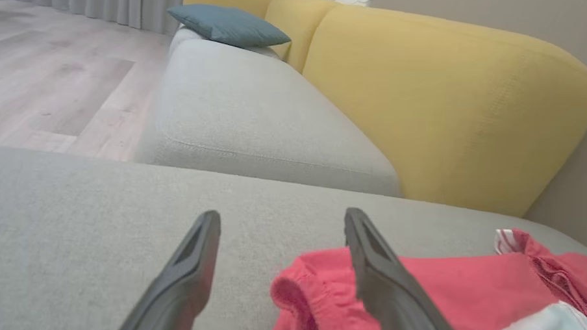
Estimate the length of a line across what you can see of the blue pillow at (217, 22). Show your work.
Real size ≈ 66.9 cm
Endpoints: (167, 10), (290, 40)
Size in pixels = √((290 − 167)² + (40 − 10)²) = 127 px
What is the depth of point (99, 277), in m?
0.231
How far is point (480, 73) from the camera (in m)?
0.622
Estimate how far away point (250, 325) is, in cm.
22.8
